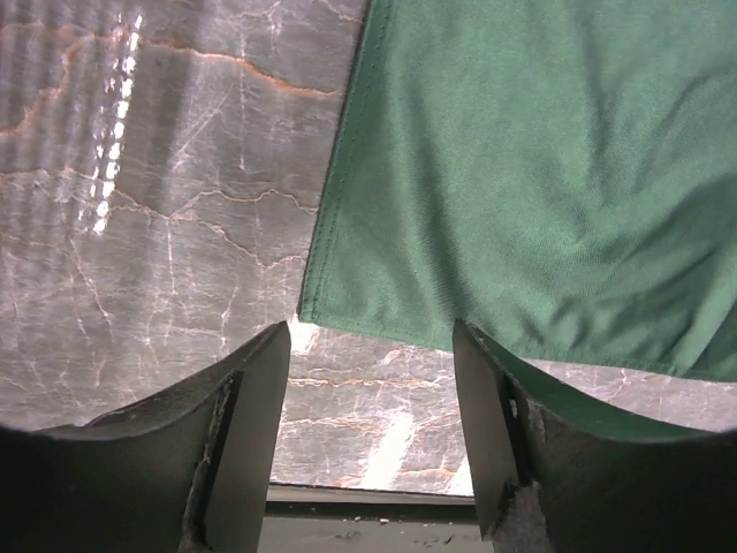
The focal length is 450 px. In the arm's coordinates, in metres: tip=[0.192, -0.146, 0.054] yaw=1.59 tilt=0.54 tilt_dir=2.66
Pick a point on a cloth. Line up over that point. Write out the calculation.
Cloth: at (531, 184)
Where the gripper would land: (339, 279)
Gap right in the picture ≈ 0.087 m
Gap up in the picture ≈ 0.034 m
Picture right, in the arm's axes = (cos(yaw), sin(yaw)) = (cos(1.59), sin(1.59)) = (-0.019, 1.000)
Picture up, in the arm's axes = (-sin(yaw), cos(yaw)) = (-1.000, -0.019)
Move = gap right × picture right + gap up × picture up = 0.087 × (-0.019, 1.000) + 0.034 × (-1.000, -0.019) = (-0.036, 0.086) m
Goal = tip + move = (0.192, -0.146) + (-0.036, 0.086) = (0.156, -0.060) m
Length of the move = √((-0.036)² + 0.086²) = 0.093 m
Lined up before moving (within 0.02 m)? 0.093 ≥ 0.02, so no
